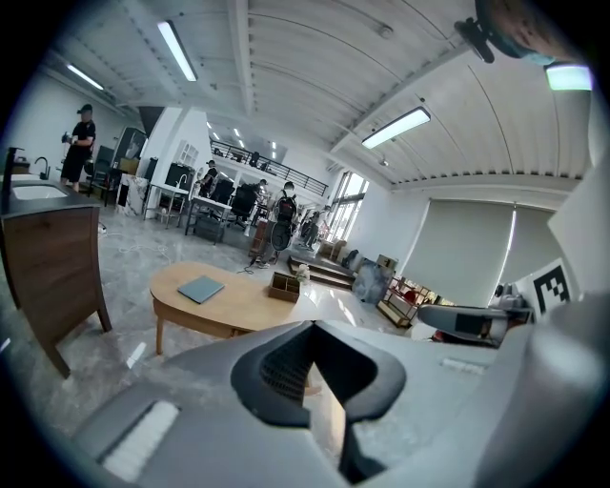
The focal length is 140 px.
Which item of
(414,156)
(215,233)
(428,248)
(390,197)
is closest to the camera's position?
(414,156)

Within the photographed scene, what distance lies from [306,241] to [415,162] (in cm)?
348.0

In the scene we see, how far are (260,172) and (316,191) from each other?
2.262 meters

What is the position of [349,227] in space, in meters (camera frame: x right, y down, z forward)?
(1.280, -0.633, 4.525)

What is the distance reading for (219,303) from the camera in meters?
0.594

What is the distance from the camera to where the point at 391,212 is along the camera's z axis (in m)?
3.199

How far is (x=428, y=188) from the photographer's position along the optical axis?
2.282m

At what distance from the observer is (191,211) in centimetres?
222.1

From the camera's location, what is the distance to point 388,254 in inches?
115.60

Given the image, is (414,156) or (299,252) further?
(299,252)

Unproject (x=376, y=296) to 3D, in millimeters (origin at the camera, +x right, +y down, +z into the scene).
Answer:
(1278, 972, 2542)

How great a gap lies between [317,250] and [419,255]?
2.735 metres

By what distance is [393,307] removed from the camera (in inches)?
88.48

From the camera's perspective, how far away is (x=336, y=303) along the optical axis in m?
2.102

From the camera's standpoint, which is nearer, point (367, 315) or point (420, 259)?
point (367, 315)

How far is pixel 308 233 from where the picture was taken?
446.6cm

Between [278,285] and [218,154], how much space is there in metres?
6.045
